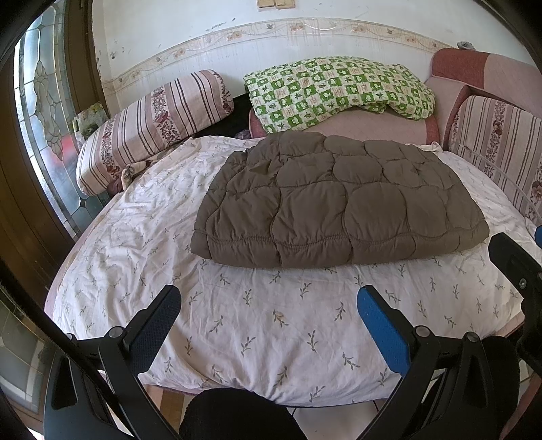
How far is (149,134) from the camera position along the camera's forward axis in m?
0.638

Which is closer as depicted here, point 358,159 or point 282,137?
point 358,159

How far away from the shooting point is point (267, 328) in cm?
23.7

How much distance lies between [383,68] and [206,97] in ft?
2.248

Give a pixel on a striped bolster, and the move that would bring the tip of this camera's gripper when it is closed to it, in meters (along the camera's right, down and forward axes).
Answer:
(152,118), offset (-0.447, -0.446, 0.496)

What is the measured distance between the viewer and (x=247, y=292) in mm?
280

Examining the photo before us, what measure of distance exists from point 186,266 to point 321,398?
27.9 centimetres

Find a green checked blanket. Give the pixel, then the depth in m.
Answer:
[338, 91], 0.553 m

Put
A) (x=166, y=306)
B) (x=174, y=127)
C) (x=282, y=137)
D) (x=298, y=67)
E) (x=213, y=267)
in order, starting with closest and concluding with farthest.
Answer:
(x=166, y=306), (x=213, y=267), (x=282, y=137), (x=298, y=67), (x=174, y=127)

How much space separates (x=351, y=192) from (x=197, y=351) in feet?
0.992

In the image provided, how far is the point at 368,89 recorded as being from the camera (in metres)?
0.526

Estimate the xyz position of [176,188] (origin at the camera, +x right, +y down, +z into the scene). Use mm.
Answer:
(-281, -114, 578)

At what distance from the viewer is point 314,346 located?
0.695ft

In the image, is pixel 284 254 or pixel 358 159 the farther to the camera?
pixel 358 159

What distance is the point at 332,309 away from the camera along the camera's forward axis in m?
0.244

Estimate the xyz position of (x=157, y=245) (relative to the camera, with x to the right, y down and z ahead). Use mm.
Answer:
(-224, 38, 371)

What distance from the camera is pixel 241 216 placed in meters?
0.297

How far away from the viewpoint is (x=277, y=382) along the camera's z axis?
185 mm

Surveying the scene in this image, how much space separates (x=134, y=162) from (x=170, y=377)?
0.777 meters
